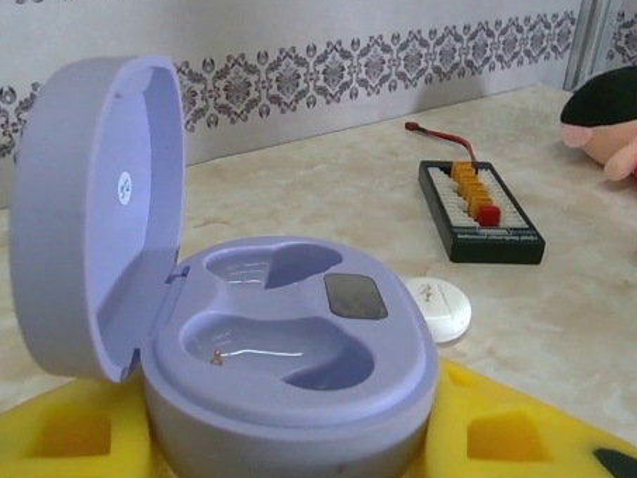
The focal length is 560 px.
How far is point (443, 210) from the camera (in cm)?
44.5
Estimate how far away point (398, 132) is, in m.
0.643
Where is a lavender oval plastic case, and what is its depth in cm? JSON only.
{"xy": [284, 350], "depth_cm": 7.7}
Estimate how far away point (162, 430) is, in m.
0.065
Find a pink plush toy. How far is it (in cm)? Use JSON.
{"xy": [627, 118], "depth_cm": 51.5}
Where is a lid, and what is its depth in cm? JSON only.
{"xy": [59, 257], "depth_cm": 5.5}
